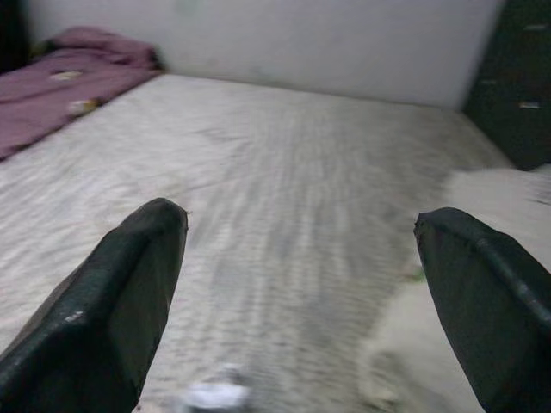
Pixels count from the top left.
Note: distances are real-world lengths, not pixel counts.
Q: Kindly provide the distance between the point at (15, 305) and the point at (233, 274).
A: 31.3 cm
Q: I want to know how far the point at (359, 325) is from the point at (473, 349).
A: 47.2 cm
Q: What distance is the point at (328, 213) from the camera at?
A: 74.5 cm
Q: Say the depth of the point at (265, 200).
A: 76.1 cm
Q: Who's farther from the camera here, the point at (233, 274) or the point at (108, 115)?
A: the point at (108, 115)
Q: Is the distance from the camera to the point at (15, 305) greater than the distance to the point at (473, 349)?
A: yes
